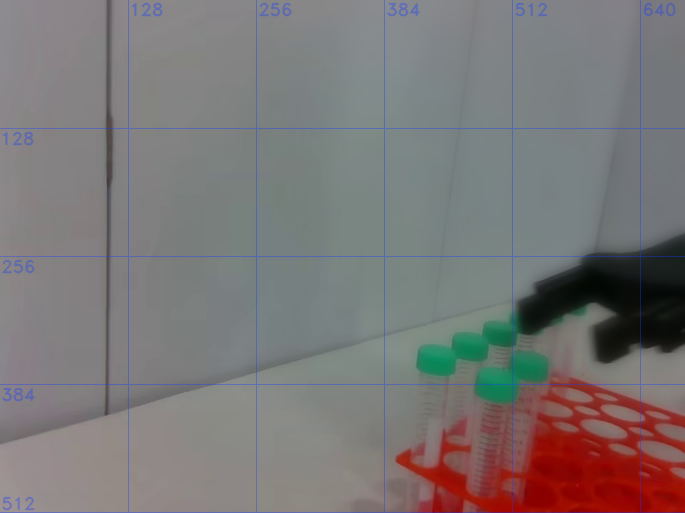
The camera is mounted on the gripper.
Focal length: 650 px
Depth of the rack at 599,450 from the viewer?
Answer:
Its depth is about 402 millimeters.
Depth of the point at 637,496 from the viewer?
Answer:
354 millimeters.
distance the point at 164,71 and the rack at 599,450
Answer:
Close to 385 millimeters.
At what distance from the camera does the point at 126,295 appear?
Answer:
Approximately 490 millimeters.
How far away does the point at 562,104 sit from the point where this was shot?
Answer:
822 millimeters from the camera.
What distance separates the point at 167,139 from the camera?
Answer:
482 millimeters.
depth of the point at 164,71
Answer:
Approximately 468 millimeters.
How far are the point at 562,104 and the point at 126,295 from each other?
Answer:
~594 millimeters
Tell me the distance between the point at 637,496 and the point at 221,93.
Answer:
The distance is about 387 millimeters.
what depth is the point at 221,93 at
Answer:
502 millimeters.
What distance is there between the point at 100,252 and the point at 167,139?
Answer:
Looks like 96 millimeters.
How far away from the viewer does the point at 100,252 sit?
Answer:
Approximately 469 millimeters.
